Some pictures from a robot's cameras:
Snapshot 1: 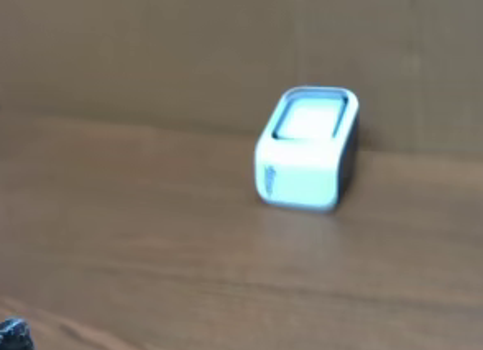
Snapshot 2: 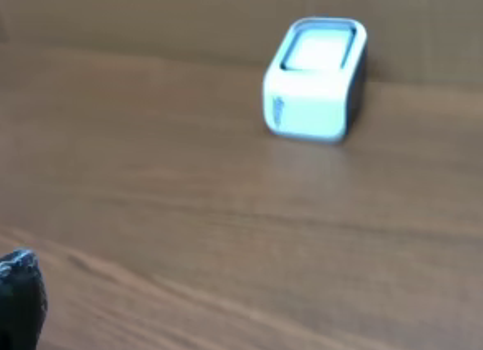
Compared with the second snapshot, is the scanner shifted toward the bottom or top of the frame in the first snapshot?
bottom
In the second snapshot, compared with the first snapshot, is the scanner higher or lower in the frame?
higher
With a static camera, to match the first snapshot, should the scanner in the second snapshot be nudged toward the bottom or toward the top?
toward the bottom
